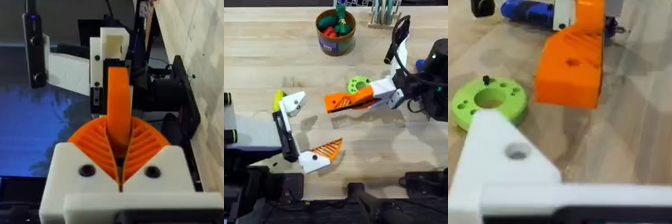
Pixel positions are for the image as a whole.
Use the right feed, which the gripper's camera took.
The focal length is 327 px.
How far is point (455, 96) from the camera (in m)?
0.395
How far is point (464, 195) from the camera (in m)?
0.137
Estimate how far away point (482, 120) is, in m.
0.157
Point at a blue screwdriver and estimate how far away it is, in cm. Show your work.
Pixel: (528, 12)
Edges: (525, 23), (529, 0)
Size in pixels = √((529 - 525)² + (23 - 0)²) = 23 px
Physical size ≈ 4.1 cm
Distance from the camera = focal length · physical size / size in pixels = 327 · 4.1 / 23 = 58.3 cm
